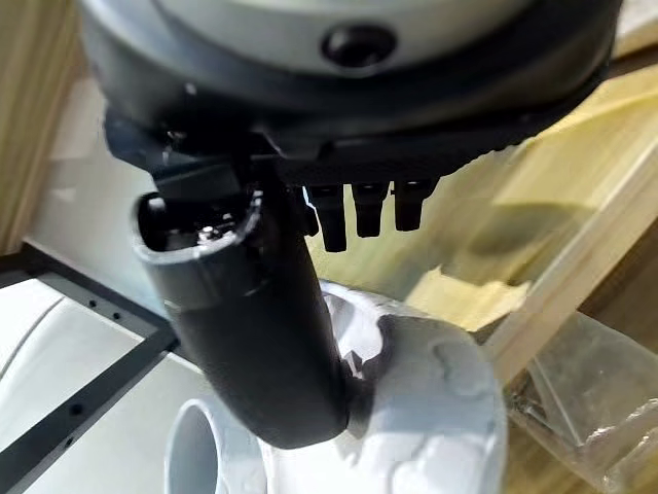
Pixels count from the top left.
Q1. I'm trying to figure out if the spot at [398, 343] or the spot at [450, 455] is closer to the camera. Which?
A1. spot at [450, 455]

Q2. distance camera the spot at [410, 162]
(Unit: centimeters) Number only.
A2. 6.4

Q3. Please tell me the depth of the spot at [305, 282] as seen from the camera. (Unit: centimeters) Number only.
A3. 6.6

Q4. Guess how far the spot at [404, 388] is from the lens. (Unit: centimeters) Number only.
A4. 8.2

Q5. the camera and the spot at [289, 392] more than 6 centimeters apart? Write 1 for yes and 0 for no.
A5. 1

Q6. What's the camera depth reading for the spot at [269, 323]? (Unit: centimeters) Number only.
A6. 6.2

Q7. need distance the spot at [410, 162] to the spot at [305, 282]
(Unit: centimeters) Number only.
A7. 3.3

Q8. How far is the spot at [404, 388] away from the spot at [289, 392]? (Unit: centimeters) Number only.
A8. 3.1

